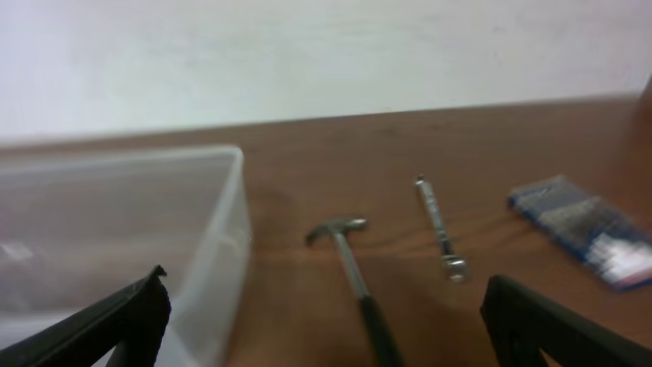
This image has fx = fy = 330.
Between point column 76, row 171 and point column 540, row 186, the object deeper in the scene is point column 540, row 186.
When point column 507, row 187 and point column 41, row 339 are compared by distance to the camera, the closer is point column 41, row 339.
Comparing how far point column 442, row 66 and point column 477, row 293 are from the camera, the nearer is point column 477, row 293.
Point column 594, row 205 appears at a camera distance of 0.34 meters.
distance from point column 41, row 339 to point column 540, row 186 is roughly 0.44 meters
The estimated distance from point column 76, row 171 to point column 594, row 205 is 0.53 meters.
